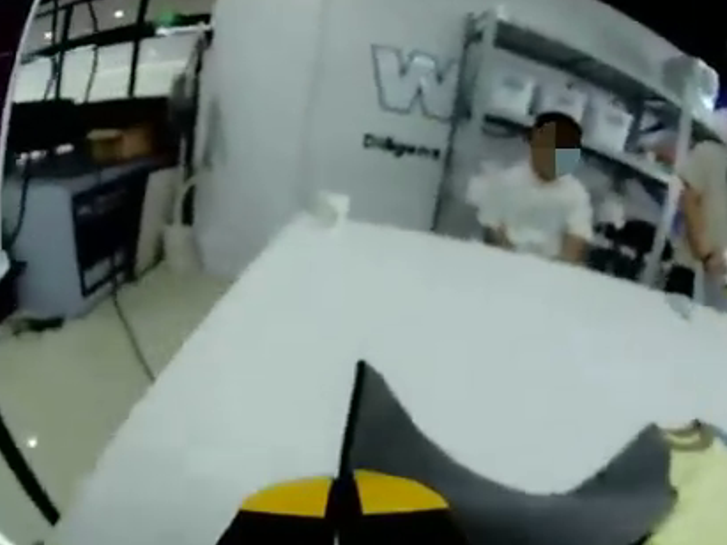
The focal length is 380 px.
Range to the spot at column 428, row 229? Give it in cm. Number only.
271.4
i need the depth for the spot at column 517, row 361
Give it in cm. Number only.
45.9
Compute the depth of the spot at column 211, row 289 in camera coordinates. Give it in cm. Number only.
224.8
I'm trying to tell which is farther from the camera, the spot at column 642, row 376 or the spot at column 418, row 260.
spot at column 418, row 260
